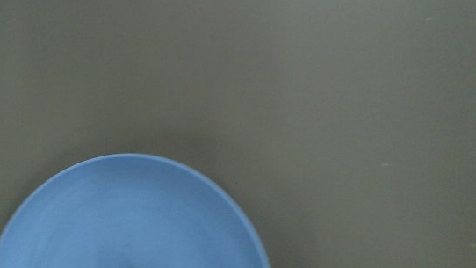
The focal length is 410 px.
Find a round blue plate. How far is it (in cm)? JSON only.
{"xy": [133, 221], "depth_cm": 33.0}
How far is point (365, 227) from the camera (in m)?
0.31
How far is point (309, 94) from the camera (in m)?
0.33
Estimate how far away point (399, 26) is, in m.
0.33
